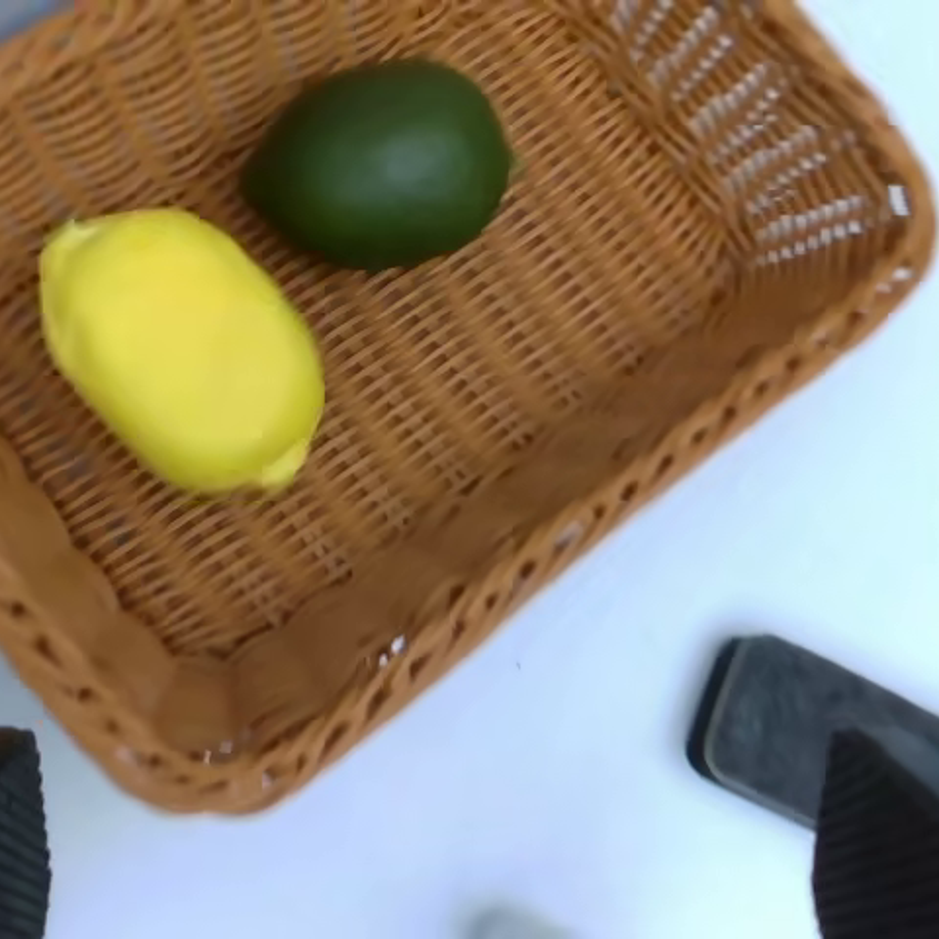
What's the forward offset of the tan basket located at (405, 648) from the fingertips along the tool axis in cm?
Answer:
15.5
